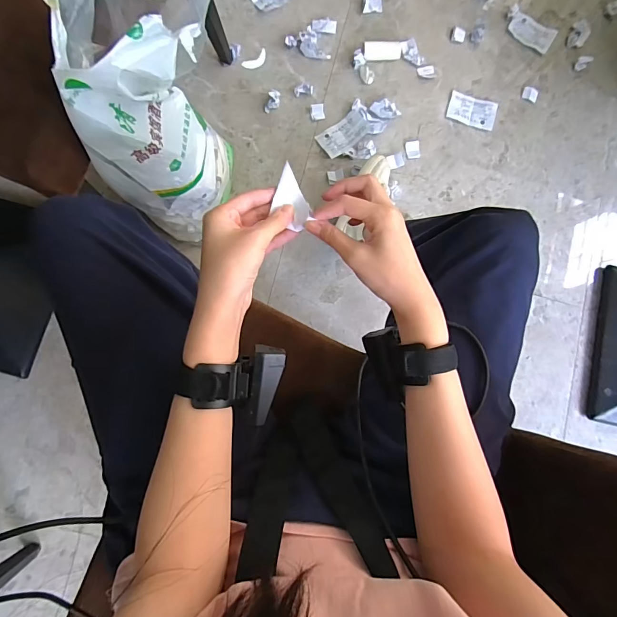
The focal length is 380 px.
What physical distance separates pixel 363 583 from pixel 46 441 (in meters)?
0.831

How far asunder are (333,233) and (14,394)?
86.2 cm

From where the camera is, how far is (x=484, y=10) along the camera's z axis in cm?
103.2

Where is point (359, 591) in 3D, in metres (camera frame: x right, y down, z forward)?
(0.035, 0.196, 0.263)

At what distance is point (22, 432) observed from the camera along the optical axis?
81.8cm

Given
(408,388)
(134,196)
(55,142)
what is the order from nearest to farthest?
(408,388) < (55,142) < (134,196)

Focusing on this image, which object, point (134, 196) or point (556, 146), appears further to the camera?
point (556, 146)

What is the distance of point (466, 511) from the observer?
11.48 inches

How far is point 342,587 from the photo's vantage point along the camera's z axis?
26.8 centimetres

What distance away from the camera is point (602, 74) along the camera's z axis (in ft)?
3.469

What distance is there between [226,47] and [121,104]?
21.17 inches

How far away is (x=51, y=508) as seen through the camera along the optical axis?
2.631ft

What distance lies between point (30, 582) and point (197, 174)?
888 millimetres

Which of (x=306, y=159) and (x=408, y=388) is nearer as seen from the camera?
(x=408, y=388)

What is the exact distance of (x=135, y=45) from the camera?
398 mm

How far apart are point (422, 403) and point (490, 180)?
88.3cm

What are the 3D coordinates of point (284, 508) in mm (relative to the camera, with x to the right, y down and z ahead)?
(-21, 175, 331)

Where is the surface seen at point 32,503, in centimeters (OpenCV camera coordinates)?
(-58.3, 41.1, 79.9)

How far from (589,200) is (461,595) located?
1121 millimetres

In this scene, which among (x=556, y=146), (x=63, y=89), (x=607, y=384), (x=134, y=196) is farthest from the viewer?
(x=556, y=146)

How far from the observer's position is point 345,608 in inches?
9.91

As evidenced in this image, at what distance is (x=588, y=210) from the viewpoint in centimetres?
101.6

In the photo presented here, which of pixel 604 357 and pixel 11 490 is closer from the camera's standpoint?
pixel 11 490
